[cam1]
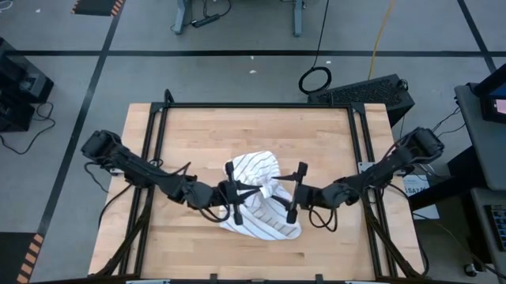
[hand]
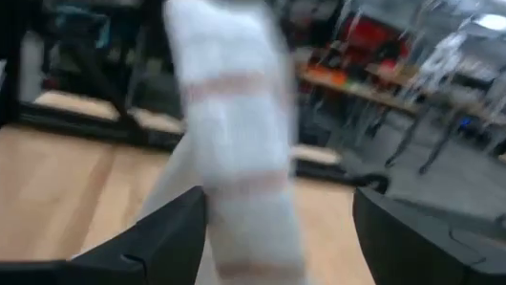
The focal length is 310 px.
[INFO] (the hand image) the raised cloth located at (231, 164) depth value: 105 millimetres
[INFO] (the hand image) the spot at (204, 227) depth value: 99 millimetres
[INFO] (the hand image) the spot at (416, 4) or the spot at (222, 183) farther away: the spot at (416, 4)
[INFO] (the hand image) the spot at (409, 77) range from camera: 3670 millimetres
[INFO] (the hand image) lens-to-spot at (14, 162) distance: 432 millimetres
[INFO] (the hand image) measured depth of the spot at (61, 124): 535 millimetres
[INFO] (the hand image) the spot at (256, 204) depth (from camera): 104 millimetres
